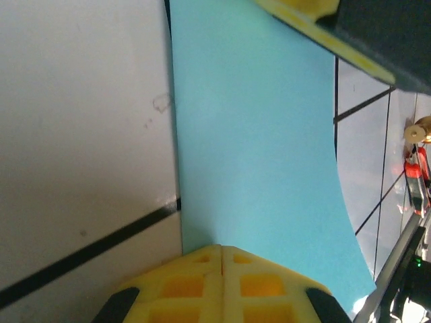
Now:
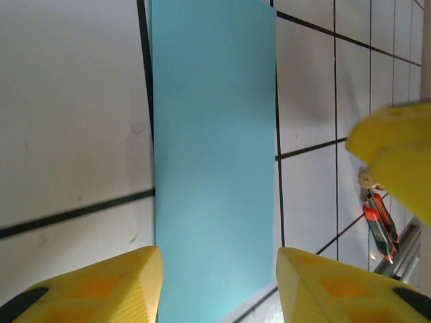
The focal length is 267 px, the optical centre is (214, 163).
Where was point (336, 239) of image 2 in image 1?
[379, 204]
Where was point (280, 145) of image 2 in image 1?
[338, 103]
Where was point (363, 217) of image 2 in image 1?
[403, 174]
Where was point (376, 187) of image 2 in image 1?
[424, 141]
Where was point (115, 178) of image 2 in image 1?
[136, 189]
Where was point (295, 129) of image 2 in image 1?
[354, 79]
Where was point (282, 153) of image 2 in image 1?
[339, 113]
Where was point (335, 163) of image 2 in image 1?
[386, 118]
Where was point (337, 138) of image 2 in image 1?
[391, 86]
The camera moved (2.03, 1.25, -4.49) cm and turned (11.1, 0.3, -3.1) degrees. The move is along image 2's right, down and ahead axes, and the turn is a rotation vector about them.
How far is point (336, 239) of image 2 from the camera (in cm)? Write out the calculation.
Match in image 1: (379, 204)
Lens distortion: small
With the camera's turn undone = (379, 204) rotated by (-11.1, -0.3, 3.1) degrees = (382, 269)
Parallax in x = 382 - 336 = 46 px
Pixels from centre = 382 - 214 = 168 px
Depth = (focal length · move right - pixels from centre · move ahead) / parallax = (267 · 2.03 - 168 · (-4.49)) / 46 = (542.01 - (-754.32)) / 46 = 1296.33 / 46 = 28.2 cm
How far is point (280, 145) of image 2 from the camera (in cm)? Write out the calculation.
Match in image 1: (338, 103)
Lens distortion: small
With the camera's turn undone = (338, 103) rotated by (-11.1, -0.3, 3.1) degrees = (335, 162)
Parallax in x = 335 - 280 = 55 px
Pixels from centre = 335 - 214 = 121 px
Depth = (focal length · move right - pixels from centre · move ahead) / parallax = (267 · 2.03 - 121 · (-4.49)) / 55 = (542.01 - (-543.29)) / 55 = 1085.3 / 55 = 19.7 cm
